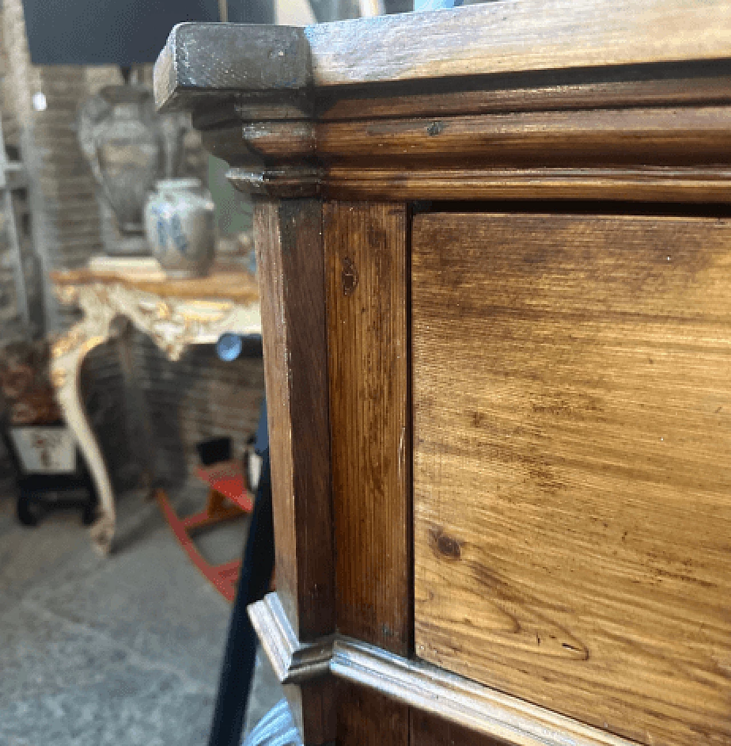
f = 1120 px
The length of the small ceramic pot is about 0.26 m.
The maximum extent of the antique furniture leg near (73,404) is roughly 0.78 m.
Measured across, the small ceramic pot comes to 0.18 m.
